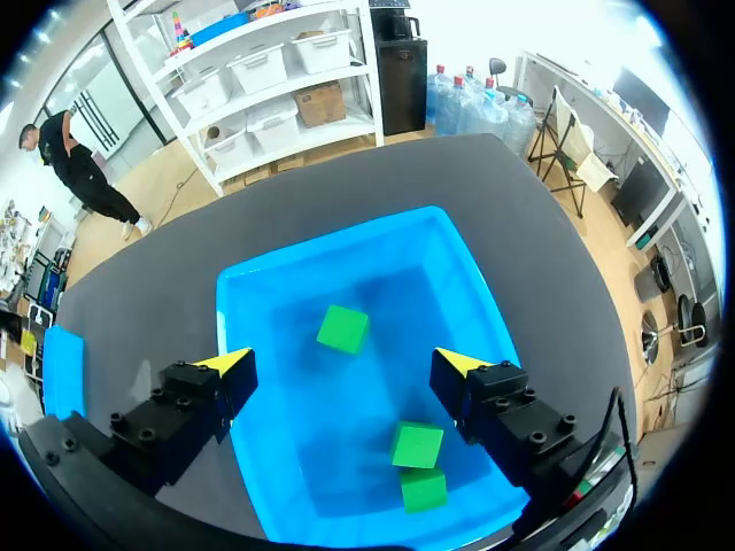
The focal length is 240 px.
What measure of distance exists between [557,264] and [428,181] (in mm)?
181

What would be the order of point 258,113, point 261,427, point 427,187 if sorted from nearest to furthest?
point 261,427 < point 427,187 < point 258,113

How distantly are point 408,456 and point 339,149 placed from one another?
1588 millimetres

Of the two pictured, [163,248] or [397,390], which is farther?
[163,248]

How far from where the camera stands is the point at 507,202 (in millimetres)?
240

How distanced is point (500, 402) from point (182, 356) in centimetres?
28.6

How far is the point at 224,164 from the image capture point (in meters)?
1.22

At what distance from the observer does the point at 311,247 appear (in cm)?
16.0

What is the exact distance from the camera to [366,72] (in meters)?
0.96

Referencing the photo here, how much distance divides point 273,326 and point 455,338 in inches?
6.06

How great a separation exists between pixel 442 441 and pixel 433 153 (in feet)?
1.08

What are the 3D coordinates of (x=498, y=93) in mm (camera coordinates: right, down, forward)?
(876, -1055, 976)

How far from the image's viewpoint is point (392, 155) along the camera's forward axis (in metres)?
0.30

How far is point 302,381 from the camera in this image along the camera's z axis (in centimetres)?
18.1

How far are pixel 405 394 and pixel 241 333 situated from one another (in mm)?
131

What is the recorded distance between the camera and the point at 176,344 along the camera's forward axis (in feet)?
0.70

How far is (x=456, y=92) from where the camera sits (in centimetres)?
102.6

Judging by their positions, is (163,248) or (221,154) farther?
(221,154)

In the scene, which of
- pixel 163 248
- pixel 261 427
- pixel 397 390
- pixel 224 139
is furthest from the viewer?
pixel 224 139

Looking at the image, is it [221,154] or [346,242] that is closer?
[346,242]

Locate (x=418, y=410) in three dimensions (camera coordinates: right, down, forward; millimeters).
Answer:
(50, 109, 159)

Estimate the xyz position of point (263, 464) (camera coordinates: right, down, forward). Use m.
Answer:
(-0.059, 0.130, 0.113)

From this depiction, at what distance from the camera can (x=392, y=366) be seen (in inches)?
7.02
